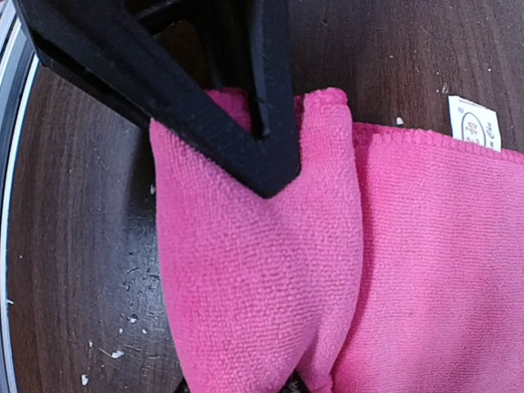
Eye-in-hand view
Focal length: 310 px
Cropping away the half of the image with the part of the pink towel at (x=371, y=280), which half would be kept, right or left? Left
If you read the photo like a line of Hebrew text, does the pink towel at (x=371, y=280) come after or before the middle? Before
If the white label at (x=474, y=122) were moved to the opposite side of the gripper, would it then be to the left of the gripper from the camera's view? Yes
